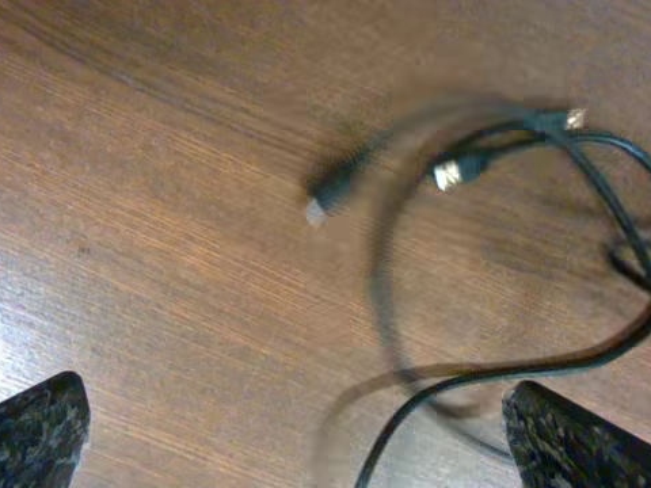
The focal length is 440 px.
- Please report the left/right offset of the metal-tipped connector at x=575, y=117 from the gripper. Spell it out.
- right: six inches
- To have my jaws aim straight at the metal-tipped connector at x=575, y=117, which way in my camera view: up or down?
- up
- Along the gripper's forward direction, how far do the fingertips have left to the metal-tipped connector at x=575, y=117? Spell it out.
- eight inches
